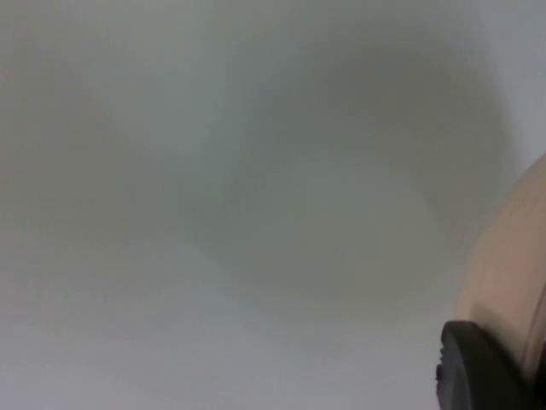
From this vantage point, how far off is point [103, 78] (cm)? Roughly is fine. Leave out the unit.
21
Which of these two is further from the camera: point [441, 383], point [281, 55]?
point [281, 55]
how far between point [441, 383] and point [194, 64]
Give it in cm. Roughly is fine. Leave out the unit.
15
